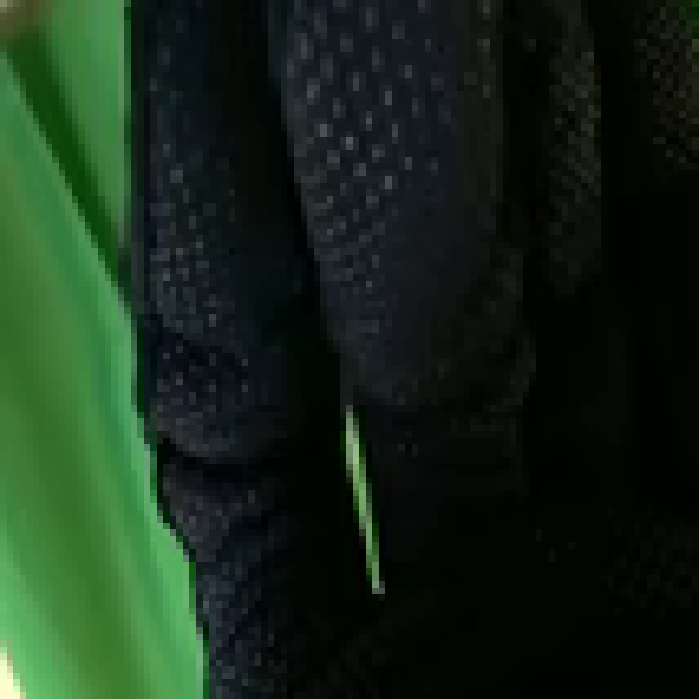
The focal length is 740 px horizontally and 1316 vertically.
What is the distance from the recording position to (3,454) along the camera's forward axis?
1.00 meters

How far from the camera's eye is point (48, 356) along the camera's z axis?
1007 mm

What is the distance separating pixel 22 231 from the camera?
0.98 metres

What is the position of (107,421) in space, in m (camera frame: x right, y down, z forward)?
(-0.303, 0.051, 1.044)

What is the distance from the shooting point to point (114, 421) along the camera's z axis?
1.04m

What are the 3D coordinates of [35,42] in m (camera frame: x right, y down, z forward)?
(-0.364, -0.208, 0.964)

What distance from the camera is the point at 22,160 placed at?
3.192 feet

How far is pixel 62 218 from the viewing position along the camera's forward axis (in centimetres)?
98.9

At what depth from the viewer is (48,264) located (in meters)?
0.99

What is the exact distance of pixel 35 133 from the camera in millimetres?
969

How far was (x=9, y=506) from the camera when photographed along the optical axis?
3.326 ft
